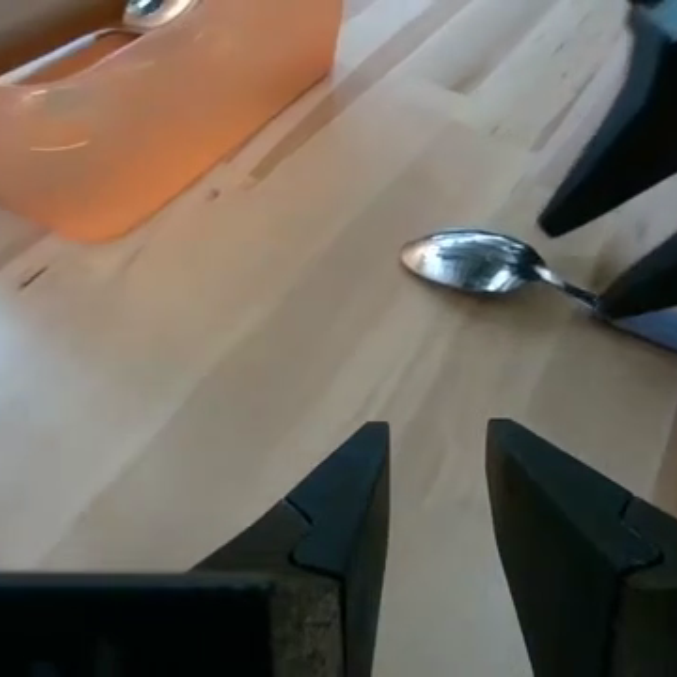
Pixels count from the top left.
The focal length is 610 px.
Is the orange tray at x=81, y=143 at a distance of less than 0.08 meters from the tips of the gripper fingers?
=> no
